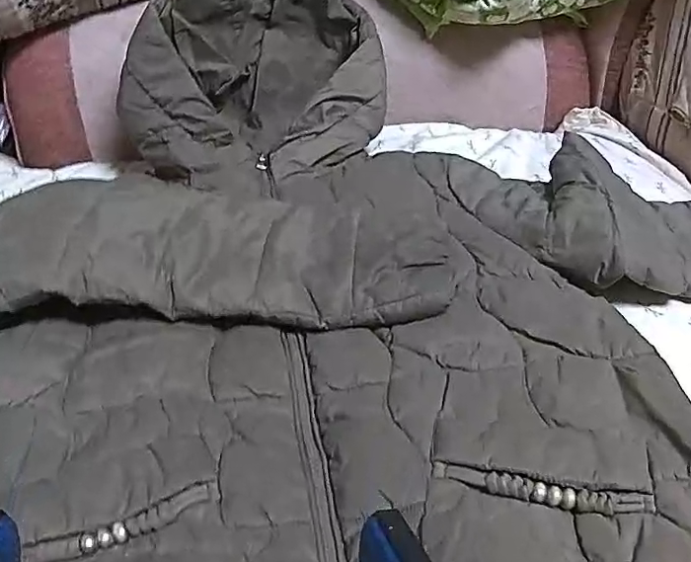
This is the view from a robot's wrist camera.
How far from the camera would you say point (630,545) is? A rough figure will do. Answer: 28 cm
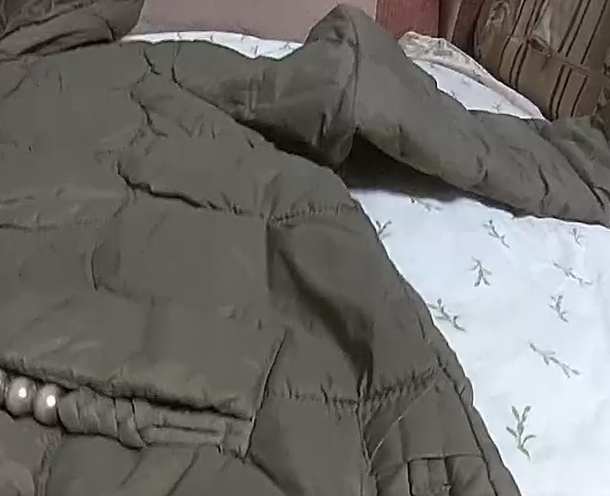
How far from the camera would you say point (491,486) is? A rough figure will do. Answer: 14 cm
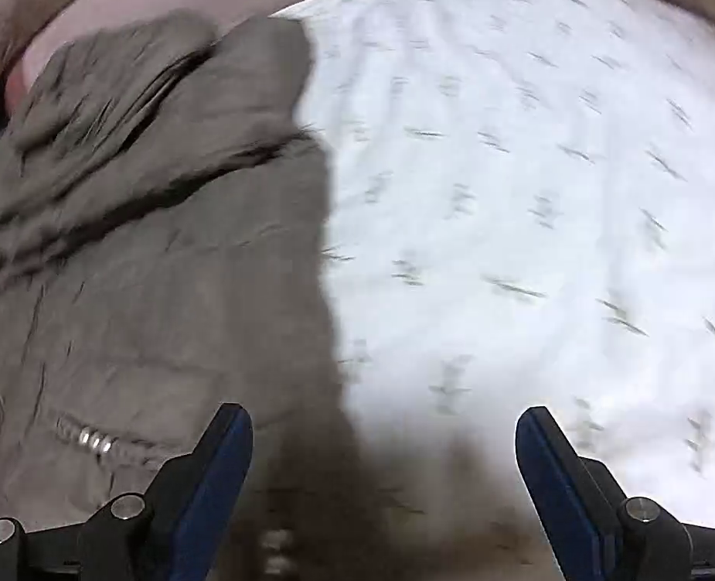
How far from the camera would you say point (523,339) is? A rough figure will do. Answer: 20 cm
